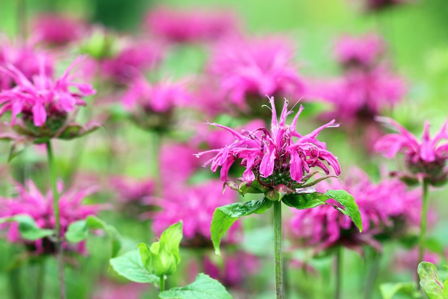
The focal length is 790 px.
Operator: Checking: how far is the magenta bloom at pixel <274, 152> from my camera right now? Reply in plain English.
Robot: It's about 344 mm away.
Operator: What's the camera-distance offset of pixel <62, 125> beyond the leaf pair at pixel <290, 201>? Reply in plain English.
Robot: My estimate is 71 mm.
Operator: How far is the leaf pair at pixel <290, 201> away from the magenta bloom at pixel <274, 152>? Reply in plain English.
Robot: The distance is about 22 mm.
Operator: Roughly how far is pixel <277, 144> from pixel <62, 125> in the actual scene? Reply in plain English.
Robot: roughly 126 mm
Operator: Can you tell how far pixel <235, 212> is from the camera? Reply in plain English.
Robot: I'd say 340 mm.
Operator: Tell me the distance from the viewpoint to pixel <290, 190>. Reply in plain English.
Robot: Roughly 335 mm.
